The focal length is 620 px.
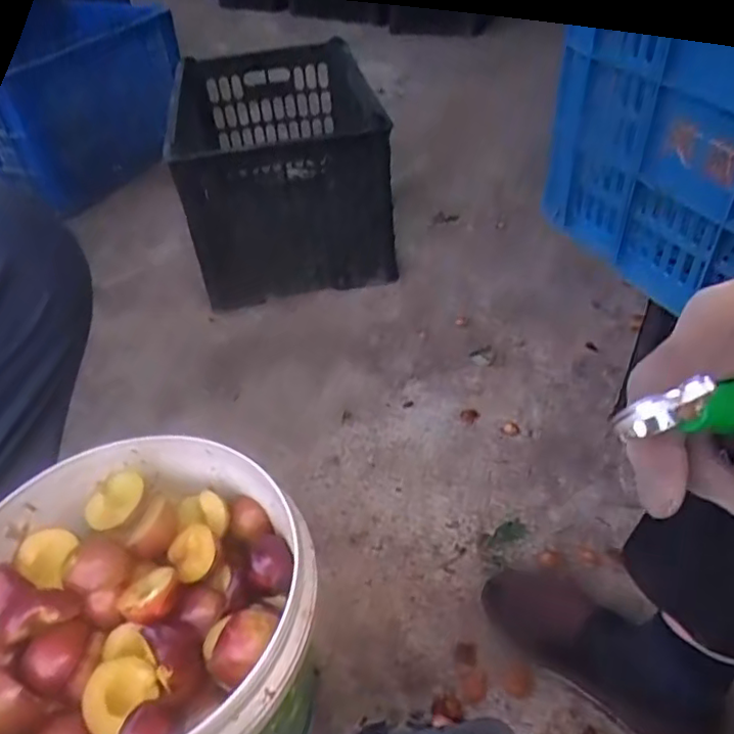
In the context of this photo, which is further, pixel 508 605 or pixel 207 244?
pixel 207 244

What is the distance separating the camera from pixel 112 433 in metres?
0.893

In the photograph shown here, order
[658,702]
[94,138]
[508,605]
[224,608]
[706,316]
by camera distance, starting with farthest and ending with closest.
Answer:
[94,138] → [508,605] → [658,702] → [224,608] → [706,316]

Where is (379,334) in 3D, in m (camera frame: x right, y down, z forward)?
(0.021, -0.052, 1.004)

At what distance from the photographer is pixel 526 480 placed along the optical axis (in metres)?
0.817

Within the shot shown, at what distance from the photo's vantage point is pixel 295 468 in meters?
0.829

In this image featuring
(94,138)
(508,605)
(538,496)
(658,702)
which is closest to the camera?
(658,702)

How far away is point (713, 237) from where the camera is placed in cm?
53.5

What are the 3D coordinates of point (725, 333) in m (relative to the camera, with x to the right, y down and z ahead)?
(0.131, -0.012, 0.227)

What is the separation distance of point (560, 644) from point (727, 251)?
418mm

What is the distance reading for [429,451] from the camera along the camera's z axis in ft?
2.830

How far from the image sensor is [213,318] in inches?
41.89

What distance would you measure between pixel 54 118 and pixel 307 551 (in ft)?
3.975

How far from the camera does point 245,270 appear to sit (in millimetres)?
1093

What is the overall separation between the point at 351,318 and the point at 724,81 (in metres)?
0.743

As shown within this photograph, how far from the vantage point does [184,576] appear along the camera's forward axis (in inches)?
18.82

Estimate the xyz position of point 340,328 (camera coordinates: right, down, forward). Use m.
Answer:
(-0.043, -0.064, 1.031)

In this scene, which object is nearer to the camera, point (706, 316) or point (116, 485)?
point (706, 316)

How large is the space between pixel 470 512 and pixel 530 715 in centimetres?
24.5

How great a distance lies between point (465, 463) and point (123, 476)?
1.548 feet

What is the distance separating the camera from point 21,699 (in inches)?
16.00

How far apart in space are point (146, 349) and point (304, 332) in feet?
0.847

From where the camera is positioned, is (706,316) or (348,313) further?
(348,313)
